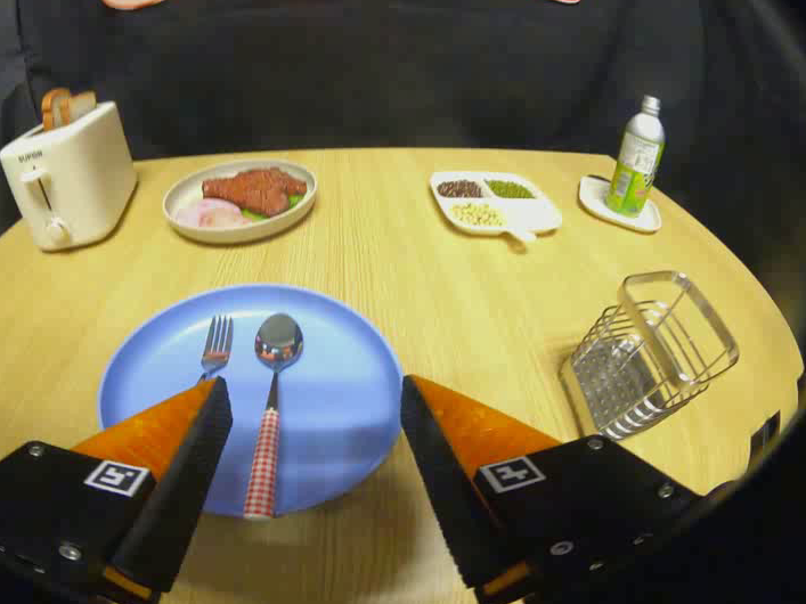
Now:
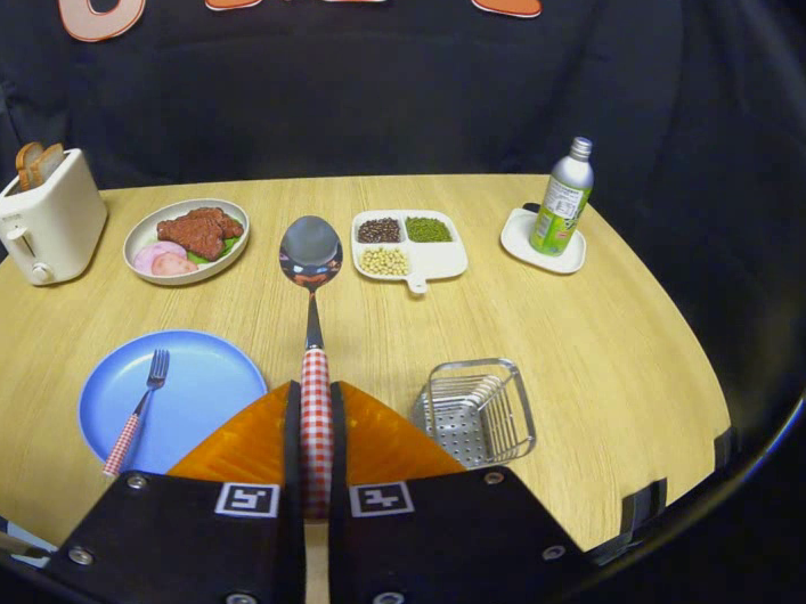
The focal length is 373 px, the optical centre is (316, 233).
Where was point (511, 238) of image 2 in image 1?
[589, 201]
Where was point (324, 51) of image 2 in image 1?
[379, 22]
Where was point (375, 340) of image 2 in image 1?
[491, 292]
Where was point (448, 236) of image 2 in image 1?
[532, 195]
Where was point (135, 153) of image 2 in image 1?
[165, 127]
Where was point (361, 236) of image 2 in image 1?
[444, 193]
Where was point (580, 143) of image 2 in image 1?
[650, 99]
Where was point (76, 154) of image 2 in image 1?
[109, 106]
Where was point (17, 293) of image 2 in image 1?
[21, 263]
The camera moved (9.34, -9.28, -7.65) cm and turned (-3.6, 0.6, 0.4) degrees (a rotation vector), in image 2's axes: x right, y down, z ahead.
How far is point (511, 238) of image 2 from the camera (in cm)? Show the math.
Match in image 1: (589, 201)
Lens distortion: too large to triangulate
Estimated depth ≈ 50.7 cm
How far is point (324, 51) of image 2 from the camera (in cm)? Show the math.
Match in image 1: (379, 22)
Lens distortion: too large to triangulate
Estimated depth ≈ 63.2 cm
